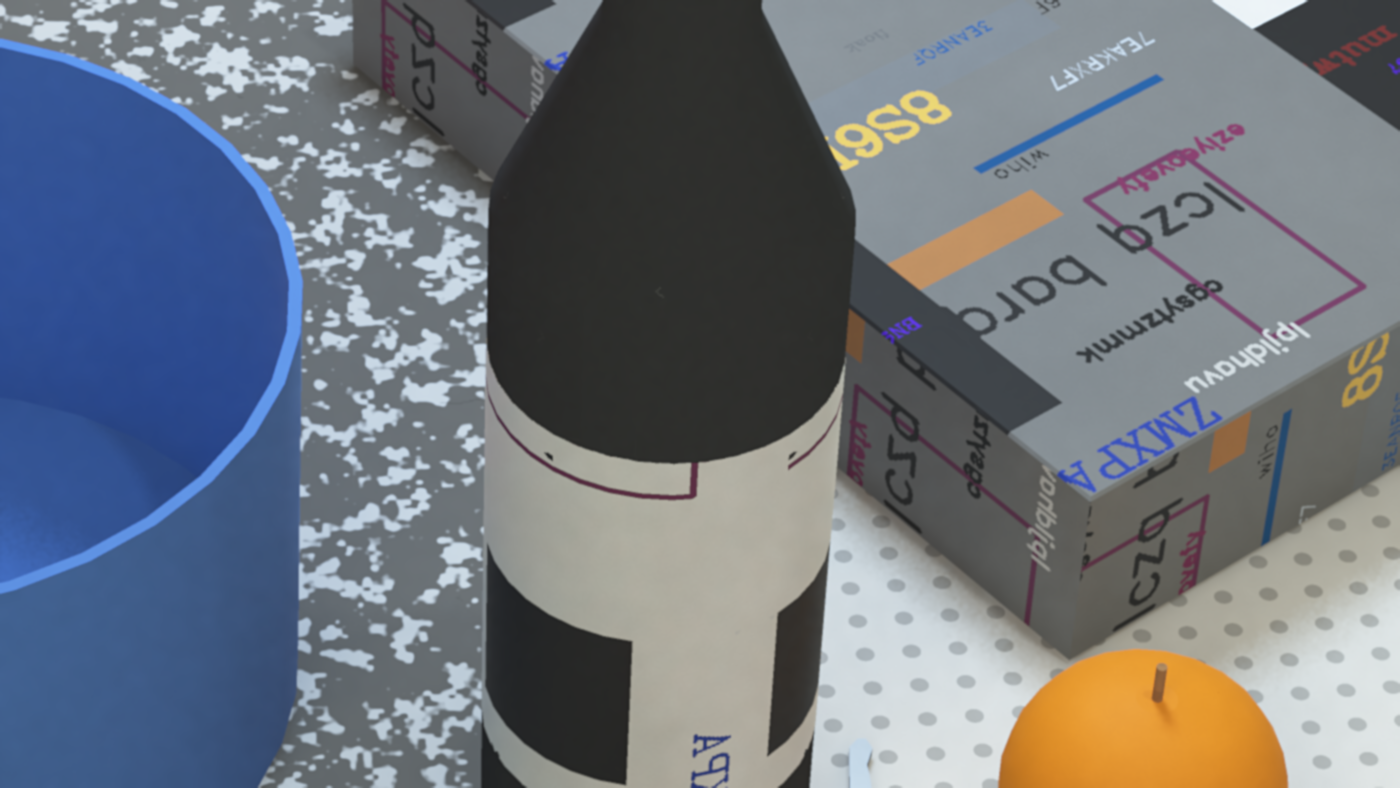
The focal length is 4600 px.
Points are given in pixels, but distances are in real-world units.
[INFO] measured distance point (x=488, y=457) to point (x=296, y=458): 77 mm.
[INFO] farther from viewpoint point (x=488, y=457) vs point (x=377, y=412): Point (x=377, y=412).
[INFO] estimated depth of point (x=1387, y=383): 1146 mm.
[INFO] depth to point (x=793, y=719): 1019 mm.
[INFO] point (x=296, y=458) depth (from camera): 1044 mm.
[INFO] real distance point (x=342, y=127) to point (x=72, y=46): 83 mm.
